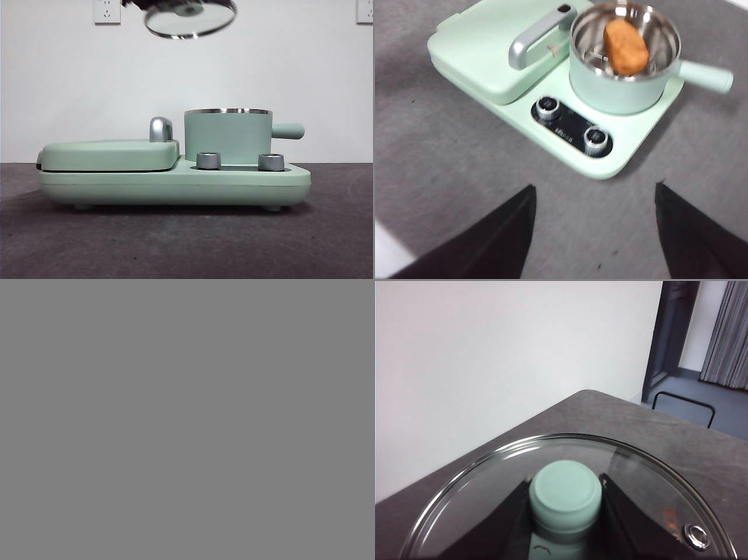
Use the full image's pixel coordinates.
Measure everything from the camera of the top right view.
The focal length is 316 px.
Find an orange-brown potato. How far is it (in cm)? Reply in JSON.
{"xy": [626, 47], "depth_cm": 43.5}
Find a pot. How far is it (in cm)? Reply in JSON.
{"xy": [623, 81], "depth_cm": 40.4}
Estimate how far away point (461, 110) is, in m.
0.516
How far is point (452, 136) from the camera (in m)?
0.489
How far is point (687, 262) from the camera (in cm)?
9.0
